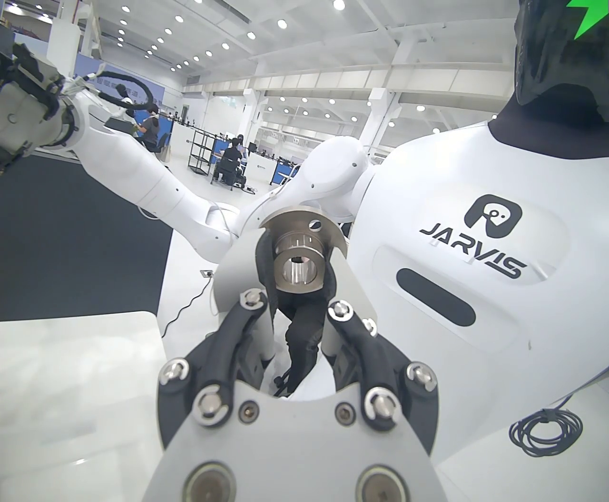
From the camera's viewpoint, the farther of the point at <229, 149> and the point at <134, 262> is the point at <229, 149>.
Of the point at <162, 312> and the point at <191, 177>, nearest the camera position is the point at <162, 312>.
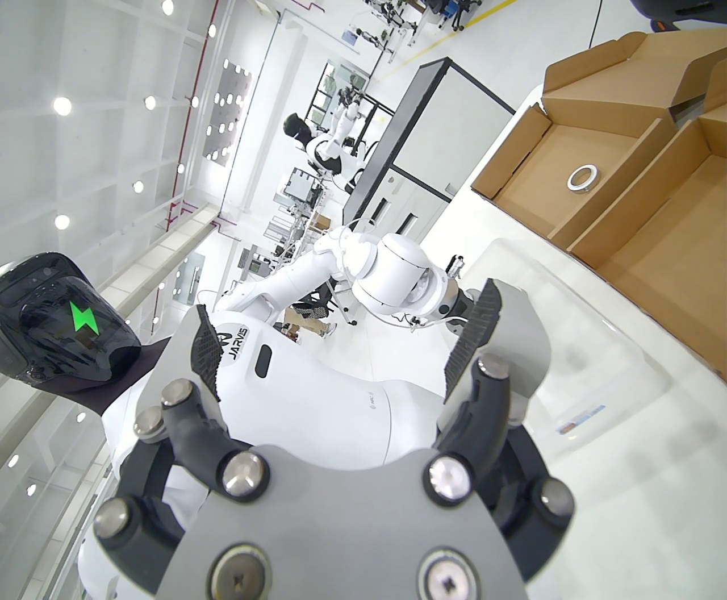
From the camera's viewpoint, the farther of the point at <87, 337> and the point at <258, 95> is the point at <258, 95>.
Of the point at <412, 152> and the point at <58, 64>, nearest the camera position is the point at <412, 152>.
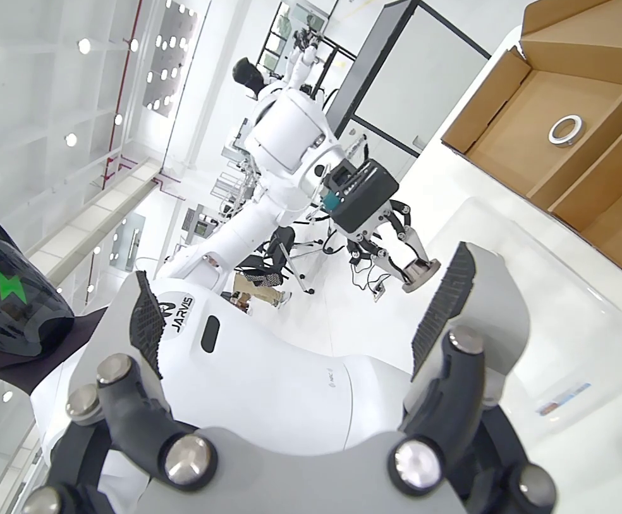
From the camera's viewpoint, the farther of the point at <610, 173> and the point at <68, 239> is the point at <68, 239>.
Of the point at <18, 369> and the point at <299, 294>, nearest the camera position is the point at <18, 369>.
